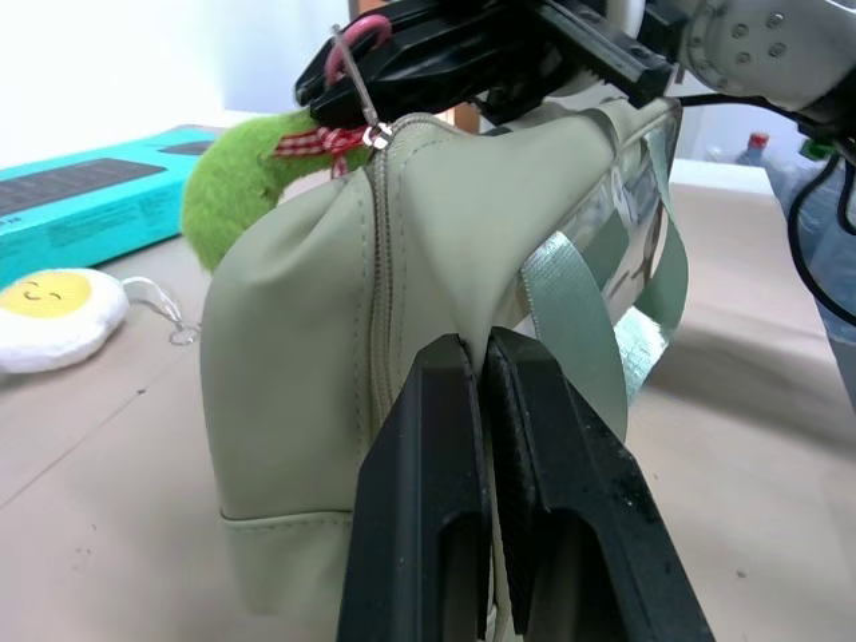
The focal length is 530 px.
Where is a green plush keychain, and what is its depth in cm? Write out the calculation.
Position in the image: (238, 179)
Opposite edges: (182, 227), (324, 127)
Size in pixels = sqrt((324 - 182)**2 + (227 - 127)**2) = 174 px
Real size ~ 5.2 cm
Depth = focal length * real size / size in pixels = 530 * 5.2 / 174 = 15.8 cm
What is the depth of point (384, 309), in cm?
12.0
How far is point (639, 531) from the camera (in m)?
0.058
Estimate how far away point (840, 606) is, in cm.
20.4
